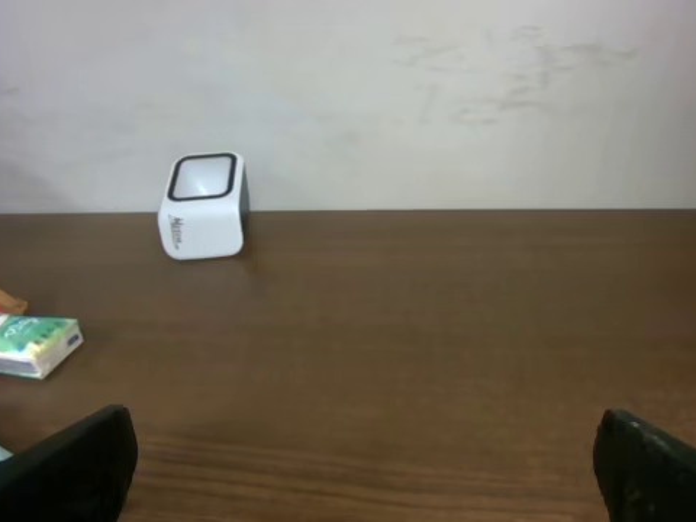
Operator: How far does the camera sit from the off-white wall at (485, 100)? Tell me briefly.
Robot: It's roughly 54.4 cm from the lens.
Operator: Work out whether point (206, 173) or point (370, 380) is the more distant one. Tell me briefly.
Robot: Point (206, 173) is further away.
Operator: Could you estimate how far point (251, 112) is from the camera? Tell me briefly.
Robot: That's 59.1 cm.
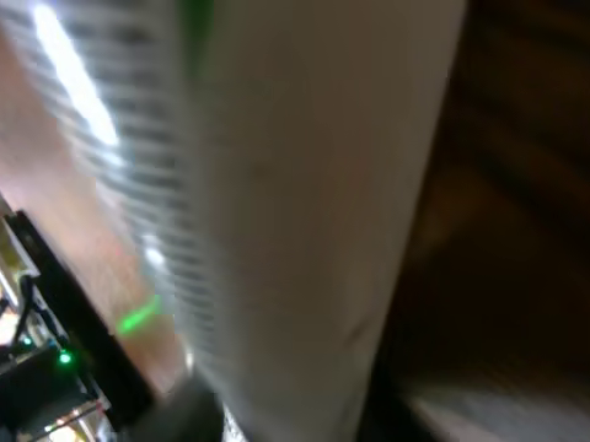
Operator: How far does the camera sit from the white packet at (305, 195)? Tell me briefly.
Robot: It's roughly 5.5 cm from the lens.
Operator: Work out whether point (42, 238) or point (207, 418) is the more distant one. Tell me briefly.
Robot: Point (42, 238) is further away.
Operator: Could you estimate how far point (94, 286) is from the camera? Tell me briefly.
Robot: That's 32.1 cm.
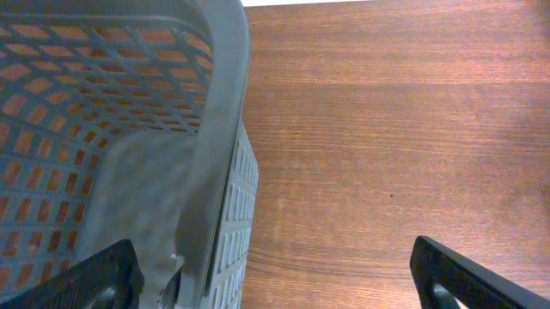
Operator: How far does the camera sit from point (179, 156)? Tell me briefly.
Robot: It's roughly 41.2 cm from the lens.
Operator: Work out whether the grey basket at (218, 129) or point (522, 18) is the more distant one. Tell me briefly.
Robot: Point (522, 18) is further away.
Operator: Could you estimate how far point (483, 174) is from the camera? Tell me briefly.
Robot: That's 36.2 cm.
